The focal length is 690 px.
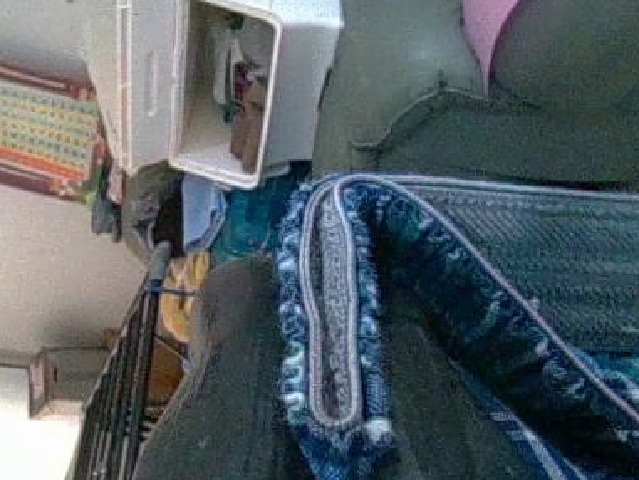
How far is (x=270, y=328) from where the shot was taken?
0.232 ft

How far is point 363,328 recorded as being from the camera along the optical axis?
2.62 inches

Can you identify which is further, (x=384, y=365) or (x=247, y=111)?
(x=247, y=111)

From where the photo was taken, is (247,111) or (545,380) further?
(247,111)

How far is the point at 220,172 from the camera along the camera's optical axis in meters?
1.219

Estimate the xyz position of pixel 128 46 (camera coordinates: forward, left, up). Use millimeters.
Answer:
(1082, 310, 314)

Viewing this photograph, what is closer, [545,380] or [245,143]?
[545,380]

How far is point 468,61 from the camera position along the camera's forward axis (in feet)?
2.943

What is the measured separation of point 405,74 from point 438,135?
0.346 feet

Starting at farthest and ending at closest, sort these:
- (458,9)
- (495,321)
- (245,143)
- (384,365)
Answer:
1. (245,143)
2. (458,9)
3. (495,321)
4. (384,365)

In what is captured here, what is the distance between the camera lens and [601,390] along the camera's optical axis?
0.092 meters

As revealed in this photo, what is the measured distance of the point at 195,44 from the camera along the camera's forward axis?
47.46 inches

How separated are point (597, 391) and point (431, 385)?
35 millimetres

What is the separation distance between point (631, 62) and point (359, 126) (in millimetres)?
353

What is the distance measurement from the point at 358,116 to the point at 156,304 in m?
0.406

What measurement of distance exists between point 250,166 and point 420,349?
115.0cm

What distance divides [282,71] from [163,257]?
0.367 m

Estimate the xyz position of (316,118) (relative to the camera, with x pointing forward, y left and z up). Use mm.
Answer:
(1192, 8, 212)

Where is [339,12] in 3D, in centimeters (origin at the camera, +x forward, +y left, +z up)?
(113.0, -3.1, 37.4)

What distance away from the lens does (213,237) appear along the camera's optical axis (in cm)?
128.1

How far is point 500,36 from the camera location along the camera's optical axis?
2.744 feet

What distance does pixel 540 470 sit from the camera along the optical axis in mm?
82

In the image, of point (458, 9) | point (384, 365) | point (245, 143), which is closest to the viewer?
point (384, 365)
